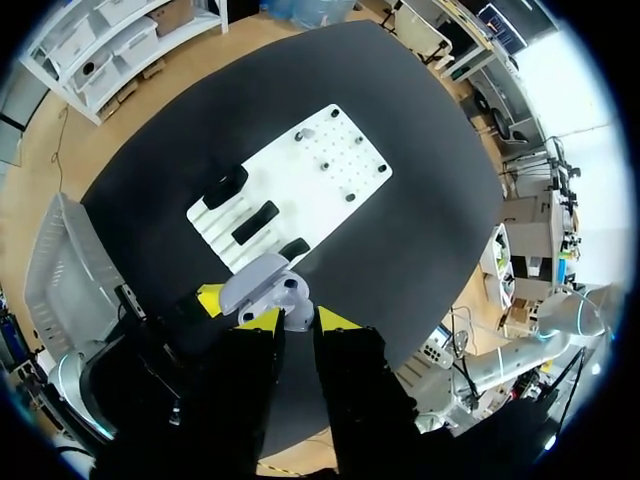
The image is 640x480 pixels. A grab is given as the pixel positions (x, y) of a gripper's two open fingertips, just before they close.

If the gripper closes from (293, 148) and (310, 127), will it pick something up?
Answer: Yes

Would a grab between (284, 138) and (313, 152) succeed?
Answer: No

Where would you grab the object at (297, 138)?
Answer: [[299, 121], [307, 156]]

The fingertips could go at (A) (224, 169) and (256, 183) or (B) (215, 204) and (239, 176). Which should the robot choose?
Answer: A

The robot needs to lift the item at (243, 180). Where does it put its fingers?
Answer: [[216, 177], [238, 204]]

